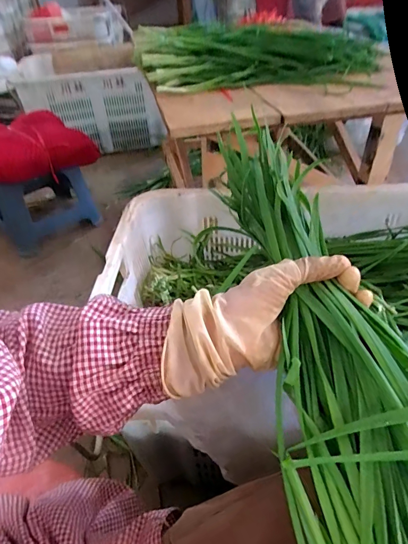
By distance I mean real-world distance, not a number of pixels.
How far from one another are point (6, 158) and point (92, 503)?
3.103 feet

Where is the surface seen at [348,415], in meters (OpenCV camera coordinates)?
(0.089, 0.089, 0.227)

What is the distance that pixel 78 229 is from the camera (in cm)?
131.8

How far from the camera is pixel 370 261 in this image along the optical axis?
0.653 m

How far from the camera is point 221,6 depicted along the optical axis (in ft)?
7.088

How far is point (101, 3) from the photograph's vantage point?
2137 millimetres

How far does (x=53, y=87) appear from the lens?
1516mm

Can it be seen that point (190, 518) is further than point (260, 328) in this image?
Yes

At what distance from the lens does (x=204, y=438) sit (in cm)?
38.8

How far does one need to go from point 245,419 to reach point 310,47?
2.345ft

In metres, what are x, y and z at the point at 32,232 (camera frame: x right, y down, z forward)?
(-0.591, -0.134, 1.263)

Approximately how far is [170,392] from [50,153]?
977 millimetres

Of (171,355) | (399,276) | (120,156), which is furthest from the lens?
(120,156)

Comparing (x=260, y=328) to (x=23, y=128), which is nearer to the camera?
(x=260, y=328)

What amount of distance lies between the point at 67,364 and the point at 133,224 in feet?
1.450

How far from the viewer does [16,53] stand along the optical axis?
2.329m

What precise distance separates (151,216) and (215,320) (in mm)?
496

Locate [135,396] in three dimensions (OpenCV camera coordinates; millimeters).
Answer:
(-48, 87, 255)

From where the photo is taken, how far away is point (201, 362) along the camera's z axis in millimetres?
243

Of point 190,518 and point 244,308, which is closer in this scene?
point 244,308

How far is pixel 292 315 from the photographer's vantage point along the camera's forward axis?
0.271m

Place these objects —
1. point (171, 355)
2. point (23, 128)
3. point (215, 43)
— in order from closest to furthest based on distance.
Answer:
point (171, 355), point (215, 43), point (23, 128)

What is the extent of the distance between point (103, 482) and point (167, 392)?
0.217 m
